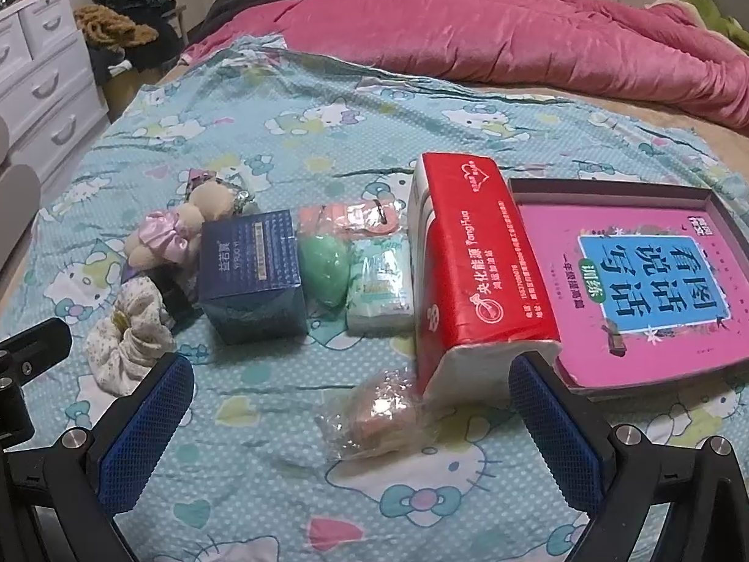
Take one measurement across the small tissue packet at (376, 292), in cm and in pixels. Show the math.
Physical span ≈ 8.0 cm
Endpoints: (373, 238), (380, 335)
Span in the image = √((380 - 373)² + (335 - 238)²) = 97 px
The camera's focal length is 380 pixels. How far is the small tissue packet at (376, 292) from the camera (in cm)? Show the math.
Distance = focal length · physical span / span in the image = 380 · 8.0 / 97 = 31.3 cm
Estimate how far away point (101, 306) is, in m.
0.303
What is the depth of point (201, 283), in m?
0.248
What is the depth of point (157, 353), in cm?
24.9
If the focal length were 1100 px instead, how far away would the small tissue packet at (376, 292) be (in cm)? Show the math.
Distance = focal length · physical span / span in the image = 1100 · 8.0 / 97 = 90.7 cm
